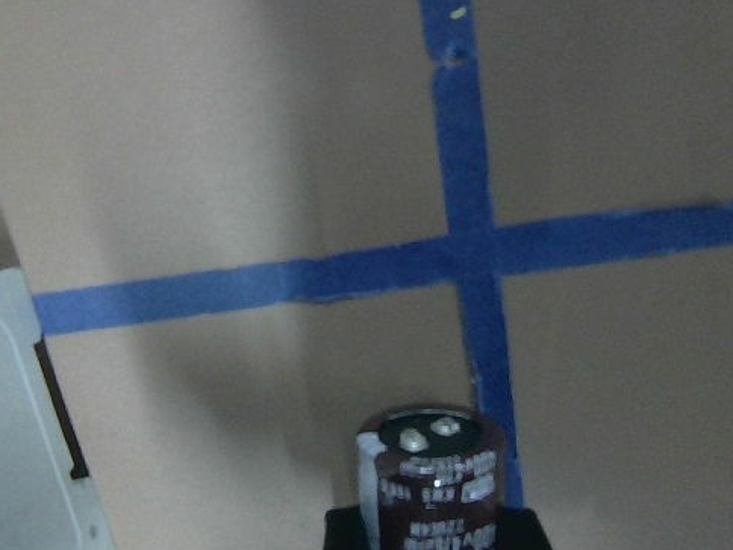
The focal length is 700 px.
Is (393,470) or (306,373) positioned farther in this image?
(306,373)

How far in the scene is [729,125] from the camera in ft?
0.464

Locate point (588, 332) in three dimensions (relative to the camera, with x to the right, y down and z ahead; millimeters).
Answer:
(49, 13, 154)

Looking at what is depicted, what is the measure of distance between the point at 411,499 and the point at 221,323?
0.190 ft

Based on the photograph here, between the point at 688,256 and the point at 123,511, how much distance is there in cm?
14.4

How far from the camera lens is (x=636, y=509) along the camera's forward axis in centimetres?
16.3

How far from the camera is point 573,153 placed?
0.145 m

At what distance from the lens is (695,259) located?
14.8cm

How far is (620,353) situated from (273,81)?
0.312 feet

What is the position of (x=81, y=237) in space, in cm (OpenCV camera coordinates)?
(-6.3, -0.8, 15.5)

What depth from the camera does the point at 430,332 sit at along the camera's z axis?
15.6cm

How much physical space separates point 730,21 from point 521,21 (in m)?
0.041

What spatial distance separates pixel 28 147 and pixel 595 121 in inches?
4.70

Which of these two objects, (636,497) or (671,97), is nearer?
(671,97)

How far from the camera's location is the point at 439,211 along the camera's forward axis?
0.149 metres

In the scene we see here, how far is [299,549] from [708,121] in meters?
0.134

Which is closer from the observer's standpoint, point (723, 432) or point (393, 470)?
point (393, 470)

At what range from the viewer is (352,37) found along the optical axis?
0.142m

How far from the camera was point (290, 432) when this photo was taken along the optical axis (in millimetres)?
163

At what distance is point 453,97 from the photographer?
0.144m

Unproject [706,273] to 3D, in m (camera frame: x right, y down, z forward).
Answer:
(0.073, 0.000, 0.149)
